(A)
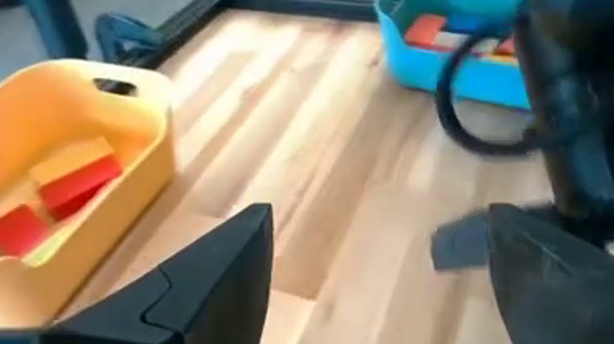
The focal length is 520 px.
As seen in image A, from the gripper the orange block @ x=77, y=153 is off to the left.
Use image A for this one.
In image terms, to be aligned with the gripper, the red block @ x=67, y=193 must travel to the right.
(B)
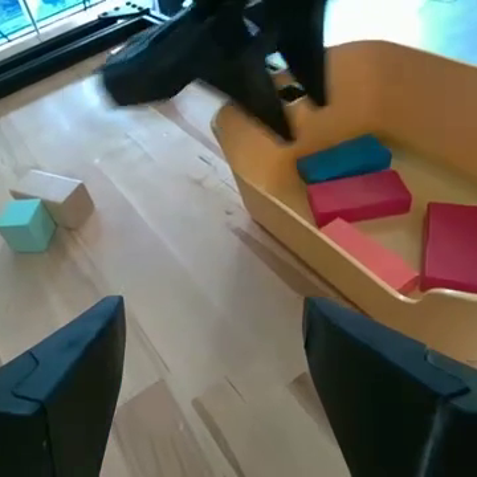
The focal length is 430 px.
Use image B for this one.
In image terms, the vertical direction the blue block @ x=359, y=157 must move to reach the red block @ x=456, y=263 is down.
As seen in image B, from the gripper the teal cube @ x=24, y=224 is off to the left.
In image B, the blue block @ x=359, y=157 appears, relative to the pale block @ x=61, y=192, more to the right.
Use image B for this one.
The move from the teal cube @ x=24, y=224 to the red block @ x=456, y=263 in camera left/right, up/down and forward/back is 10.5 in to the right, 0.9 in down and 3.4 in back.
